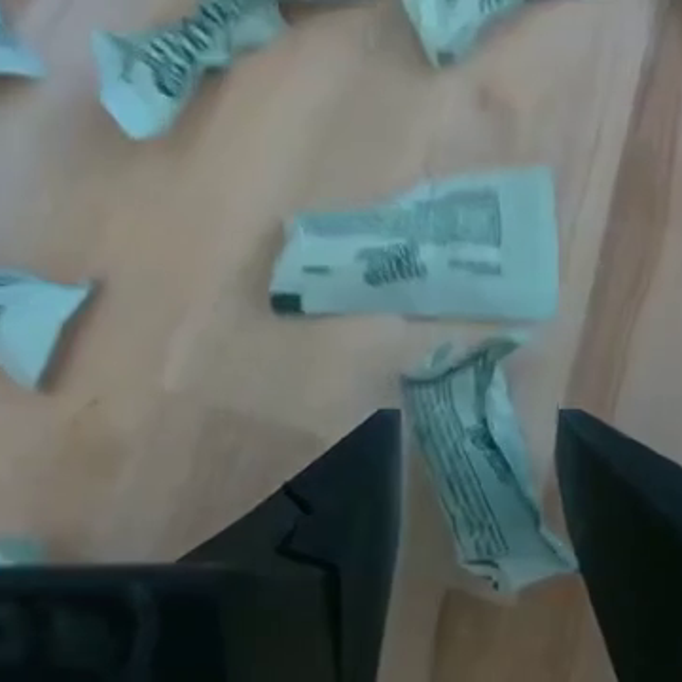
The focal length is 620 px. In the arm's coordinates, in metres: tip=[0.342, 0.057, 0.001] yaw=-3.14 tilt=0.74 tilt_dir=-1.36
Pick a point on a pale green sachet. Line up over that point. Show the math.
Pale green sachet: at (154, 63)
Spot straight below the gripper: (492, 444)
Gap right in the image ≈ -0.080 m
Gap up in the image ≈ 0.094 m
Image right, in the arm's axes = (cos(yaw), sin(yaw)) = (cos(-3.14), sin(-3.14)) = (-1.000, -0.002)
Image up, in the arm's axes = (-sin(yaw), cos(yaw)) = (0.002, -1.000)
Move = gap right × image right + gap up × image up = -0.080 × (-1.000, -0.002) + 0.094 × (0.002, -1.000) = (0.080, -0.094) m
New position = tip + move = (0.342, 0.057) + (0.080, -0.094) = (0.422, -0.037) m
Length of the move = √(0.080² + (-0.094)²) = 0.123 m
Lined up already (within 0.02 m)? 0.123 ≥ 0.02, so no
